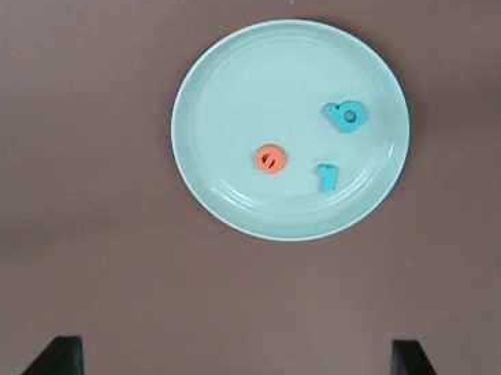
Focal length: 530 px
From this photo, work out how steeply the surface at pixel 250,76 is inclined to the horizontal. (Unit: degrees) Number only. 3
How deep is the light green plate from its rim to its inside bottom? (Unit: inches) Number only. 0.8
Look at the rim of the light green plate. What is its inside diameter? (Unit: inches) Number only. 7.4
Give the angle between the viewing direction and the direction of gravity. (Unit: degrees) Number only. 27
